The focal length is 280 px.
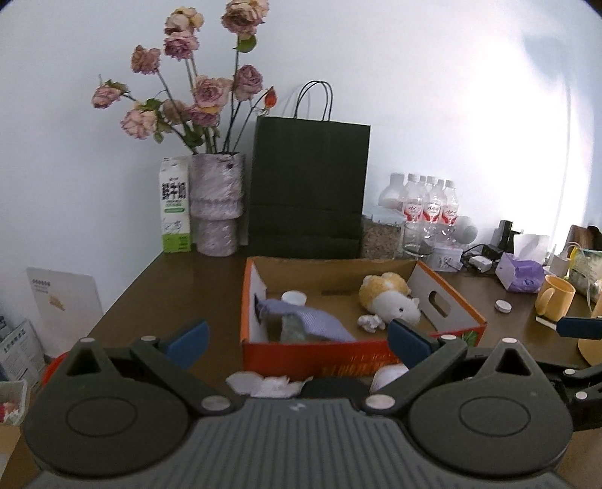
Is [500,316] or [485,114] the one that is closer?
[500,316]

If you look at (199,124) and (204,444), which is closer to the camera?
(204,444)

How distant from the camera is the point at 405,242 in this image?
2.218 feet

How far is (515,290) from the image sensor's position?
55.9 centimetres

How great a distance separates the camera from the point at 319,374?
30.4cm

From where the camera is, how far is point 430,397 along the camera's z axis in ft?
0.186

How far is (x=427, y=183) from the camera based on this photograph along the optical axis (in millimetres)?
698

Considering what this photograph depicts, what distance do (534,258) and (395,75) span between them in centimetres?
62.0

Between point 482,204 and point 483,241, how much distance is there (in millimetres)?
128

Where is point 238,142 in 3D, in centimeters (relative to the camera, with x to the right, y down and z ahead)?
(-15.1, -27.4, 65.3)

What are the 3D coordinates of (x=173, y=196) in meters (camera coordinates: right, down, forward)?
(-0.296, -0.132, 0.610)

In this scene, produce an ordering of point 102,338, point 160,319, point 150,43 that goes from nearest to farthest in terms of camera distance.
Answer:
1. point 102,338
2. point 160,319
3. point 150,43

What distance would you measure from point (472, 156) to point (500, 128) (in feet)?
0.528

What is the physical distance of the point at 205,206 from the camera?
0.599 metres

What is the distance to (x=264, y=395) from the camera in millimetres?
254

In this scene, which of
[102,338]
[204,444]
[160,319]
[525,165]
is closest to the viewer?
[204,444]

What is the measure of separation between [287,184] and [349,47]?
1.358 feet

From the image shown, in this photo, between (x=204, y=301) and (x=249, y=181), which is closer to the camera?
(x=204, y=301)

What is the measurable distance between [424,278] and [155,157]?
28.41 inches

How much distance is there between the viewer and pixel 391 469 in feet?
0.121

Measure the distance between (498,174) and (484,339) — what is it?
0.599 m

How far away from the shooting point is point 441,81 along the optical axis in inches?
24.03

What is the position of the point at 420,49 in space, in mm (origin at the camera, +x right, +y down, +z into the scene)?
(337, -562, 576)
